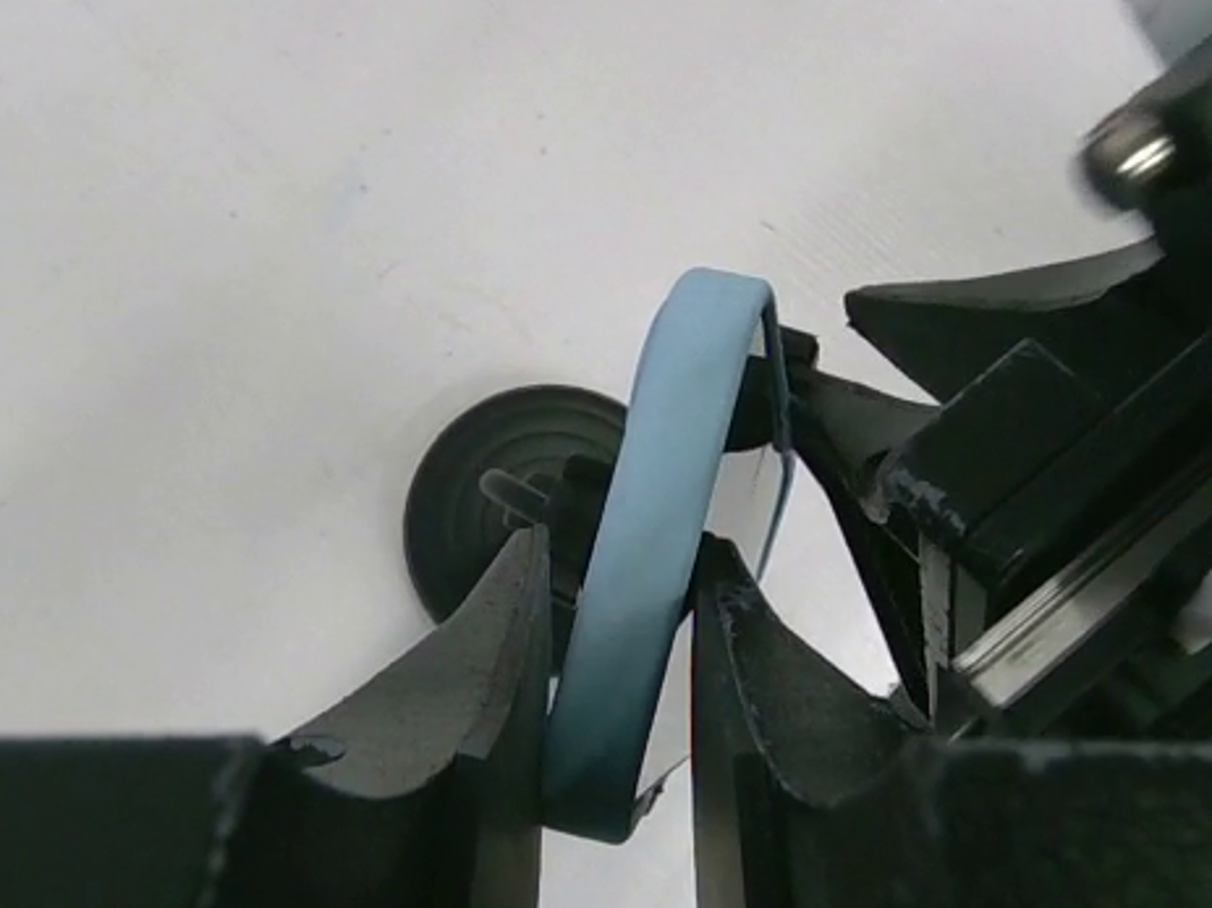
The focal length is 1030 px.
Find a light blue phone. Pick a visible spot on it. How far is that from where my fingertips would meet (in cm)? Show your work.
Where the fingertips would meet: at (620, 555), depth: about 14.9 cm
Light blue phone: at (642, 556), depth: about 12.9 cm
Ahead = object depth - fingertip depth = 12.9 - 14.9 = -2.0 cm
Right of the fingertips: about 0.3 cm
Down from the fingertips: about -0.2 cm
Straight-line distance = sqrt(ahead^2 + right^2 + down^2) = sqrt((-2.0)^2 + 0.3^2 + (-0.2)^2) = 2.0 cm
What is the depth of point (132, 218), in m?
0.40
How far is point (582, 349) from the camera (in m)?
0.41
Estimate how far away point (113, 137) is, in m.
0.40
